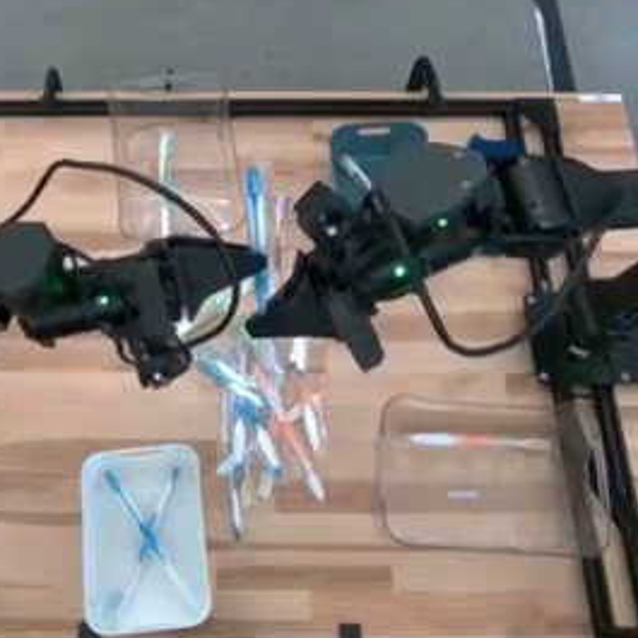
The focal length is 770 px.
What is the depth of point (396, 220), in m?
0.618
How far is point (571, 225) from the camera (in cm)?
57.1
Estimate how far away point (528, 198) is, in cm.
58.1
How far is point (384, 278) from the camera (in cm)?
60.8
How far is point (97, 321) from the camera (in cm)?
63.0
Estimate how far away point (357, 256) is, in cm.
59.9
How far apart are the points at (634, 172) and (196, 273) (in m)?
0.357
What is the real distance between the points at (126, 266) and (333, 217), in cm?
17.5
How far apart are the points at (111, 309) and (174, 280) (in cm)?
6.6
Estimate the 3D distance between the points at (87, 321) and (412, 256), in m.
0.267
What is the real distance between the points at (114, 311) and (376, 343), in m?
0.211
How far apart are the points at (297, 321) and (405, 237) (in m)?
0.113
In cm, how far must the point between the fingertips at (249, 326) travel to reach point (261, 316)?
1.8
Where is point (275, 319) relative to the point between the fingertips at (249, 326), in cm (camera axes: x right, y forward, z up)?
2.1, -1.9, 0.9
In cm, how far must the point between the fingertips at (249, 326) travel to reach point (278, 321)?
3.1
